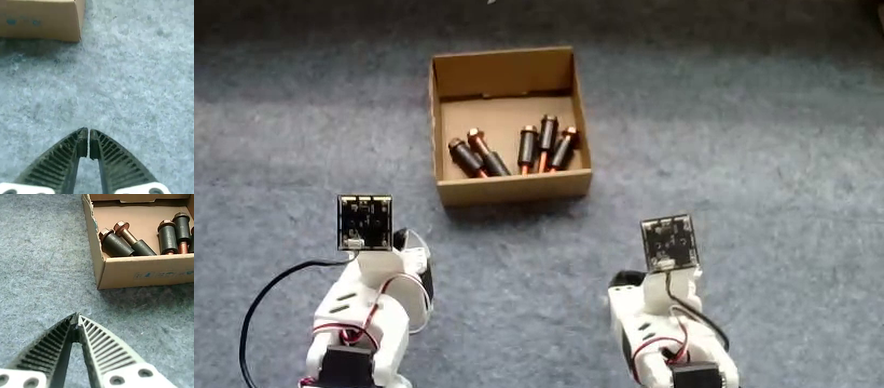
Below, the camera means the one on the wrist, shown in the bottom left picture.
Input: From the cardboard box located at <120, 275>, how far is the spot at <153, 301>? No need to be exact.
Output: Roughly 5 centimetres in a straight line.
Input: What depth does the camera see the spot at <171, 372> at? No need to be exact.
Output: It's about 17 centimetres away.
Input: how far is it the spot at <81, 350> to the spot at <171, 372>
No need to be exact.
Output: Just about 8 centimetres.
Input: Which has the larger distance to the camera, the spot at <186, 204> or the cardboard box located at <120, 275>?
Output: The spot at <186, 204> is farther.
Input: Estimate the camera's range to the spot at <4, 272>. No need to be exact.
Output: Maybe 19 centimetres.
